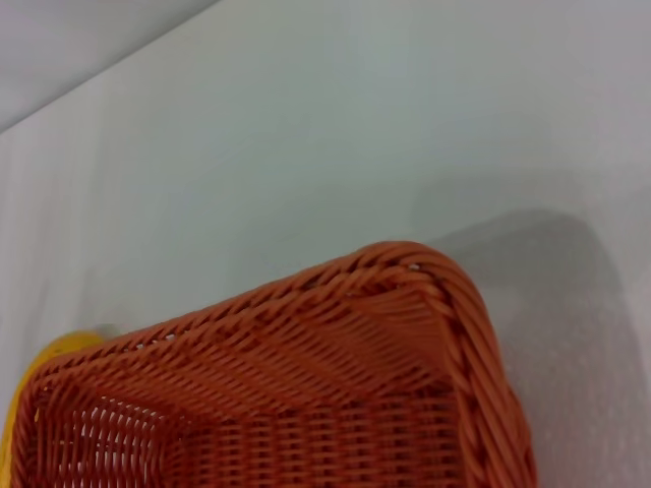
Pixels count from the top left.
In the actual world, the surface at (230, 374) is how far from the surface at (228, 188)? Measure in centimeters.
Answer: 15.4 cm
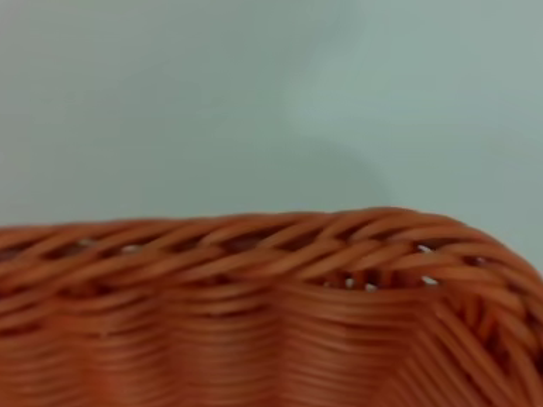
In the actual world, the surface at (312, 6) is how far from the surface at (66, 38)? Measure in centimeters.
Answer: 8.5 cm
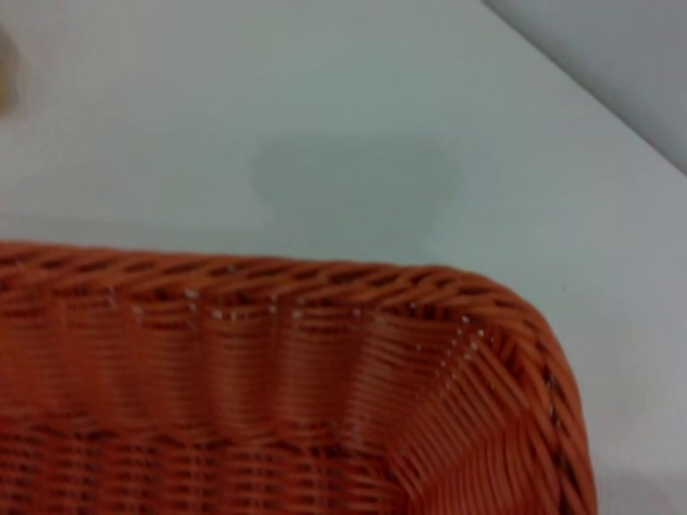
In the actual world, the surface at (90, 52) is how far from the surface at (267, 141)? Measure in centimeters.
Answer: 10.4 cm
